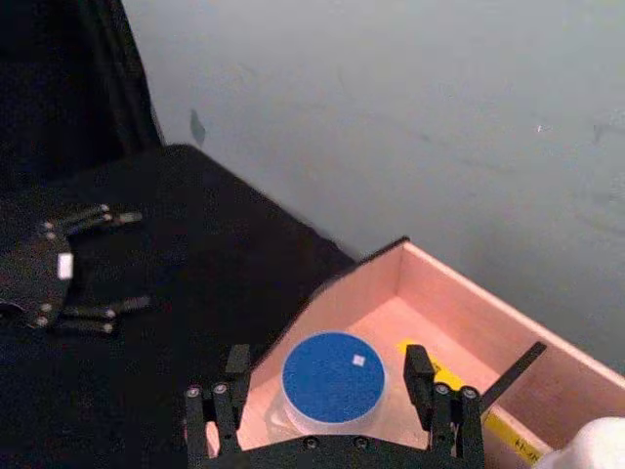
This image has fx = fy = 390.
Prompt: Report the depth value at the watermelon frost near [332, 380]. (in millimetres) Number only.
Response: 192

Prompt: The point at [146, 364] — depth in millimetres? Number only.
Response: 367

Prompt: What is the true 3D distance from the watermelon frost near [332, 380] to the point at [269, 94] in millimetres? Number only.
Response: 386

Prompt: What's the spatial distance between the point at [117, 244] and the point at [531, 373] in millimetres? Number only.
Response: 491

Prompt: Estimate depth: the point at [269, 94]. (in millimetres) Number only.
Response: 480

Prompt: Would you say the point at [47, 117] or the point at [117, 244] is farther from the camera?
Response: point at [47, 117]

